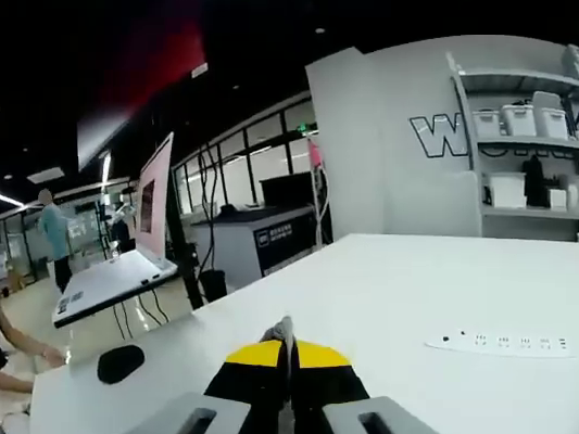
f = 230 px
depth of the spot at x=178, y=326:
38.9 centimetres.
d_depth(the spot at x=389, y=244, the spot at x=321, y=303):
30.6 centimetres.
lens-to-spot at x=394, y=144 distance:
218.9 centimetres.
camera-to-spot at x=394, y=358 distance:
23.6 centimetres.
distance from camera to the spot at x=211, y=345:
32.1 centimetres.
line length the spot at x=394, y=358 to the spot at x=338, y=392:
25.0 centimetres.
